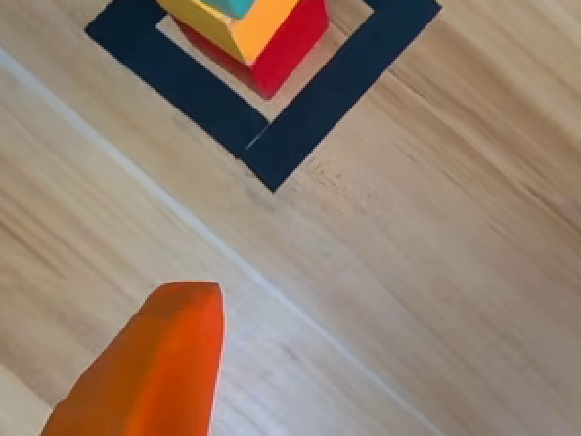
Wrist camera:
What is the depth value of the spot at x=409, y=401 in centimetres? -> 29.3
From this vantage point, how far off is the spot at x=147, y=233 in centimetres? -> 31.5
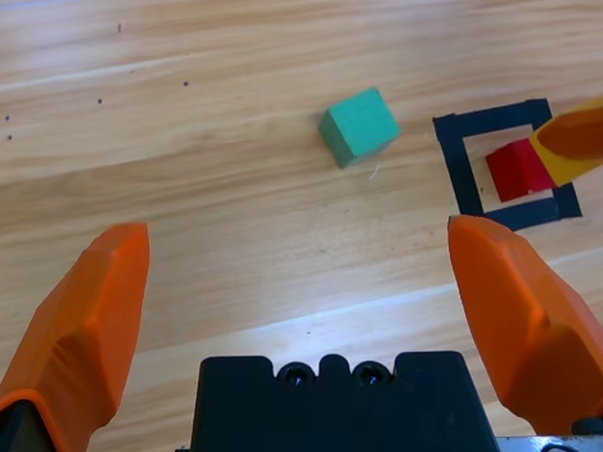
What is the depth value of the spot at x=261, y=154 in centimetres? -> 39.0
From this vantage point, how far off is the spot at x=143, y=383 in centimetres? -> 35.3
